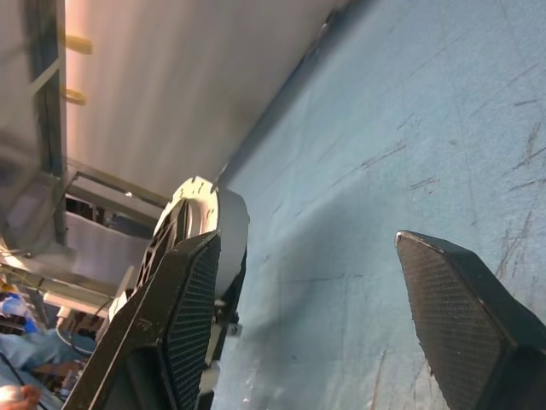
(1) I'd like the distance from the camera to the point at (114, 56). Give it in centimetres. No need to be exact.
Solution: 70
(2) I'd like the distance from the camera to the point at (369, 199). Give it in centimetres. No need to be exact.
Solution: 24
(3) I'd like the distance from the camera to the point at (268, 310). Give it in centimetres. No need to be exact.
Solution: 30
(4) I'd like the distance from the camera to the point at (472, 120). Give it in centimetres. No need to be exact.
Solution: 18
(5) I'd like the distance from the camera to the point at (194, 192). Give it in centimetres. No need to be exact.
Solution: 24
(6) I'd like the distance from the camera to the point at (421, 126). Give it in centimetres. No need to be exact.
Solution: 22
